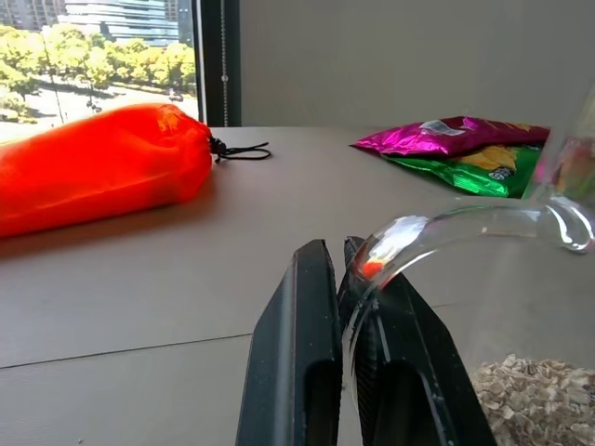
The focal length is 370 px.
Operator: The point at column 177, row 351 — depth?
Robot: 0.148 m
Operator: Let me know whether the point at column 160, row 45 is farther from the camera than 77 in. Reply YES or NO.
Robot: NO
